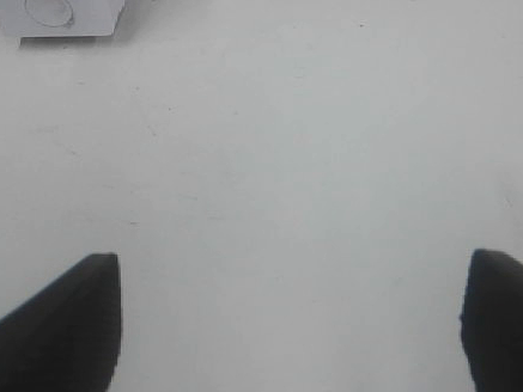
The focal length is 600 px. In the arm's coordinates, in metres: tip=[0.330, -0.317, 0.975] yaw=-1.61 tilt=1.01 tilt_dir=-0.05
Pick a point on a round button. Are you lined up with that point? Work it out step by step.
Round button: at (49, 8)
Spot straight below the gripper: below the image
Gap right in the image: about -0.186 m
Gap up in the image: about 0.331 m
Image right, in the arm's axes = (cos(yaw), sin(yaw)) = (cos(-1.61), sin(-1.61)) = (-0.039, -0.999)
Image up, in the arm's axes = (-sin(yaw), cos(yaw)) = (0.999, -0.039)
Move = gap right * image right + gap up * image up = -0.186 * (-0.039, -0.999) + 0.331 * (0.999, -0.039) = (0.338, 0.173) m
Target = tip + move = (0.330, -0.317) + (0.338, 0.173) = (0.668, -0.144) m
Length of the move = sqrt(0.338^2 + 0.173^2) = 0.380 m
Lined up (within 0.02 m)? 0.380 >= 0.02, so no
